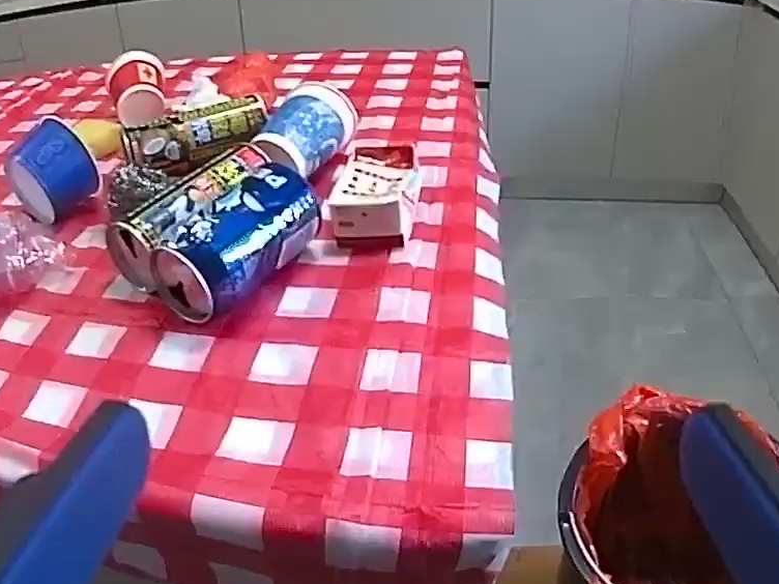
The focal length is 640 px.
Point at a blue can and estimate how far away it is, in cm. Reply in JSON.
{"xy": [217, 256], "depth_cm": 35.2}
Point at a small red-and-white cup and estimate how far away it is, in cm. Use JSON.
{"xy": [136, 79], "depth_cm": 62.4}
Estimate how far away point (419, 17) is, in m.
1.847
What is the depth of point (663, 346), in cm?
157.3
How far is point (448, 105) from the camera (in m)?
0.667
